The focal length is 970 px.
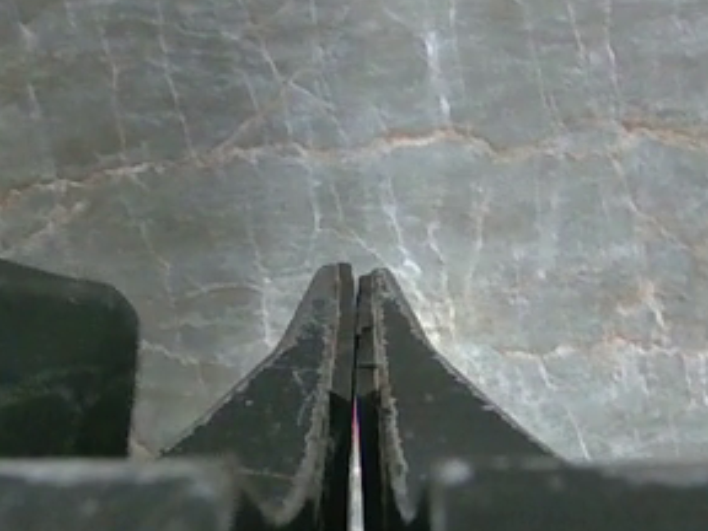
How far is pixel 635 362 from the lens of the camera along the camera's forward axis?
0.820ft

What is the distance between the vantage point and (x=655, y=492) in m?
0.035

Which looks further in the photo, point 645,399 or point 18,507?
point 645,399

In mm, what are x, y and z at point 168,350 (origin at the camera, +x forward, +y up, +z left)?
(240, -20, 46)

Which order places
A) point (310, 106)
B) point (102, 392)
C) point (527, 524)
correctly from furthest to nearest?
1. point (310, 106)
2. point (102, 392)
3. point (527, 524)

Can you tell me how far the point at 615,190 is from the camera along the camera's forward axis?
0.242 m

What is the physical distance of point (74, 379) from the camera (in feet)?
0.324

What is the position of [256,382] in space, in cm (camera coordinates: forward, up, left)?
(10.1, -1.2, 1.0)

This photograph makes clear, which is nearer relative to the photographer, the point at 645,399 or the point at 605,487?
the point at 605,487

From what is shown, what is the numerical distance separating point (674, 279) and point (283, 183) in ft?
0.338

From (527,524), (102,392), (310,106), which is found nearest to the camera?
(527,524)

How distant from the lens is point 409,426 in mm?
89

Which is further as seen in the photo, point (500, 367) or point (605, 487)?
point (500, 367)

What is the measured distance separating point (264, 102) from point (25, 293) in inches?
5.68

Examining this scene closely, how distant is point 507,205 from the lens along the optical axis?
24.1 centimetres

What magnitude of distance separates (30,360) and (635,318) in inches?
7.27

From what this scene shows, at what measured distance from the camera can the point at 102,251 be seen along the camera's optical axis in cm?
23.5

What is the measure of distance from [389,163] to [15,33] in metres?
0.095

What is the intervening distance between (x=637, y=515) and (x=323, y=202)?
0.205m

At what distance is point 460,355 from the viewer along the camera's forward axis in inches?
9.69

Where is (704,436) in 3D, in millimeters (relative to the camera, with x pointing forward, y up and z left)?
(255, -44, -92)

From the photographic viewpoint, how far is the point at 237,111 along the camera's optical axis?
9.14 inches

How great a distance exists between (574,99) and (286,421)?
170 millimetres
